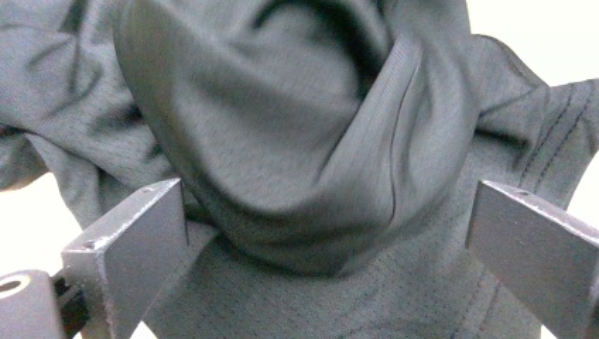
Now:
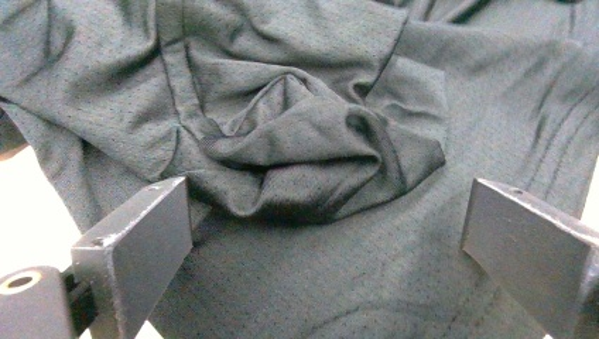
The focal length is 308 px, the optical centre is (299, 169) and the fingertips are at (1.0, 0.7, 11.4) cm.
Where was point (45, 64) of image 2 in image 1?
[70, 100]
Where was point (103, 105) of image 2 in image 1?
[121, 138]
